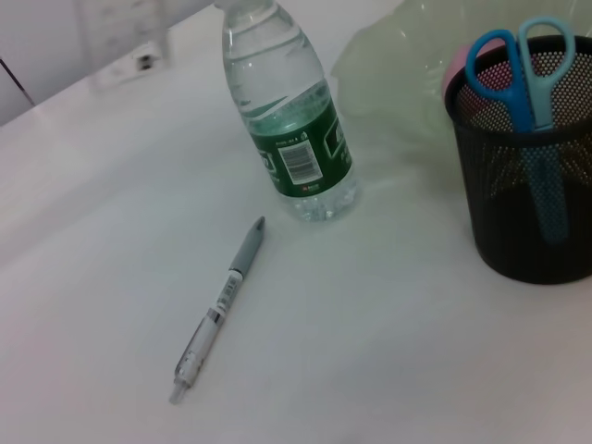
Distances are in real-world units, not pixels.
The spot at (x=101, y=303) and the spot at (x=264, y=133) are 18 centimeters apart.
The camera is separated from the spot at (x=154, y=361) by 36 centimeters.
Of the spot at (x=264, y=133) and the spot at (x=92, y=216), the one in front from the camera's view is the spot at (x=264, y=133).
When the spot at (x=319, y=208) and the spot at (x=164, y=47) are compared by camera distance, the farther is the spot at (x=164, y=47).
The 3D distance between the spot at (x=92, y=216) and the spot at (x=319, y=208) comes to 23 centimeters.
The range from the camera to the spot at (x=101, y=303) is 42 centimeters.
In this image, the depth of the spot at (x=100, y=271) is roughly 45 centimeters.
